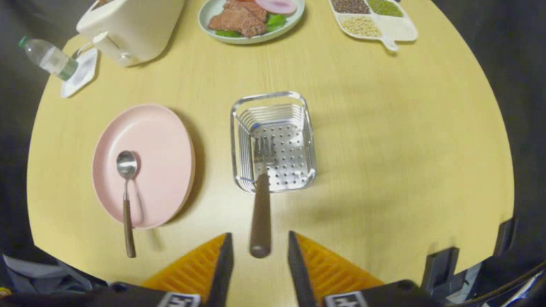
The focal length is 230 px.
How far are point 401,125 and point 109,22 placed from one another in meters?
0.502

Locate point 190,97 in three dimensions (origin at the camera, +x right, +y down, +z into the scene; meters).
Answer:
(-0.139, -0.109, 0.359)

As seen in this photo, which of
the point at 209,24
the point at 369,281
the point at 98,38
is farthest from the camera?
the point at 209,24

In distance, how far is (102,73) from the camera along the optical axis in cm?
40.5

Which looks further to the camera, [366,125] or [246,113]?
[366,125]

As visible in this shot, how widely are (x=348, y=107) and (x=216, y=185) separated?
0.768 ft

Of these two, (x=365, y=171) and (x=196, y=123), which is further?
(x=196, y=123)

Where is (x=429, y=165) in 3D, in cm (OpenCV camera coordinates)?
(23.7, 2.2, 29.0)

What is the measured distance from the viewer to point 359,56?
1.117 feet

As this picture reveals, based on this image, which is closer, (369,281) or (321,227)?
(369,281)

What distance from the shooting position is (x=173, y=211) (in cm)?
30.5

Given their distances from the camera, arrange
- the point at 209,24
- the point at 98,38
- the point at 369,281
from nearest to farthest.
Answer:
the point at 369,281
the point at 98,38
the point at 209,24

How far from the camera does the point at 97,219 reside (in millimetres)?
326

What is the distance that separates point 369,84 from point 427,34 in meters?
0.236

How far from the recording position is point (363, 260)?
0.892 feet

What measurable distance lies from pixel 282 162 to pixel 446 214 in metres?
0.278

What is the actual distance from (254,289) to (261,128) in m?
0.270

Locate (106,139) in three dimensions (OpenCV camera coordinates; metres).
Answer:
(-0.299, -0.027, 0.335)

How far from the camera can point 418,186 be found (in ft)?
0.938

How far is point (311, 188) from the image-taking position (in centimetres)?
30.5

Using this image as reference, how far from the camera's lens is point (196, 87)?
1.188ft

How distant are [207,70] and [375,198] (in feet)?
1.175

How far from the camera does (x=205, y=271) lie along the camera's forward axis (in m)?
0.093
